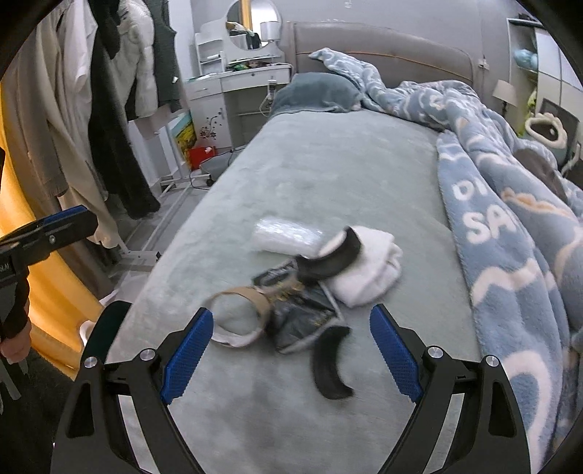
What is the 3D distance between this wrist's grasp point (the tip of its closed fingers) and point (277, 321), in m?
0.04

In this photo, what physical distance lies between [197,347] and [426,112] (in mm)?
894

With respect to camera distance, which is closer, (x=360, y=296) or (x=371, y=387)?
(x=371, y=387)

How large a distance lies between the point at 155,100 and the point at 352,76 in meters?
0.97

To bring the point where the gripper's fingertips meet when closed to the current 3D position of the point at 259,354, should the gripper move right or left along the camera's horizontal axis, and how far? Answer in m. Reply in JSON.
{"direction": "left", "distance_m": 0.025}

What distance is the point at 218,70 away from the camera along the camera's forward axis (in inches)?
51.05

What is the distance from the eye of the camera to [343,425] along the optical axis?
10.9 centimetres

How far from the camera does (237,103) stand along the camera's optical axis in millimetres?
1489

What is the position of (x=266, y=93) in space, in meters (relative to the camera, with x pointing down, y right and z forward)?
(-1.166, -0.183, 1.426)

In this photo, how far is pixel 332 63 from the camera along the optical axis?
0.90 metres

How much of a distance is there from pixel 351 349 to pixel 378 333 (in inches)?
2.47

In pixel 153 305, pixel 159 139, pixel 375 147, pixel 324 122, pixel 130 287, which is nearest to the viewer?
pixel 153 305

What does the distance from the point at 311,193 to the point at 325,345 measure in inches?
8.75

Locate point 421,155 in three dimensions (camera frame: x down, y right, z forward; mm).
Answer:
(-207, 297, 419)

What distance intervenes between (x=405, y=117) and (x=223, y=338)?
3.051ft

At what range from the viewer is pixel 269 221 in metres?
0.23

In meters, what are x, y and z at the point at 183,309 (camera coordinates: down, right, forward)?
(0.059, -0.101, 0.187)

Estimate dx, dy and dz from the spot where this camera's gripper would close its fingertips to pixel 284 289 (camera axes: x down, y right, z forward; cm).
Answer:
(-0.3, -0.6, 4.0)

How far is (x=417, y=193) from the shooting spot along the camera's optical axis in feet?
0.98

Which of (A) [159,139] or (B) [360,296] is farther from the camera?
(A) [159,139]

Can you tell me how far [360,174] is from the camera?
1.137 feet

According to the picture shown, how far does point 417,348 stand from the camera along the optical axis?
2.82 inches

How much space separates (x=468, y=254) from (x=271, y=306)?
0.684 feet

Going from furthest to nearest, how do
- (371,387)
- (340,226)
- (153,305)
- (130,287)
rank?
(130,287) > (340,226) > (153,305) > (371,387)

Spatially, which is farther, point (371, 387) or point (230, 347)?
point (230, 347)

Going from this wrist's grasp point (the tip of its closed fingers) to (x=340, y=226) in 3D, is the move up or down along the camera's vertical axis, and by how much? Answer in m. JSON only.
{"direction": "up", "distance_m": 0.058}

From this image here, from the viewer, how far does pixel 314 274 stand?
0.549 feet
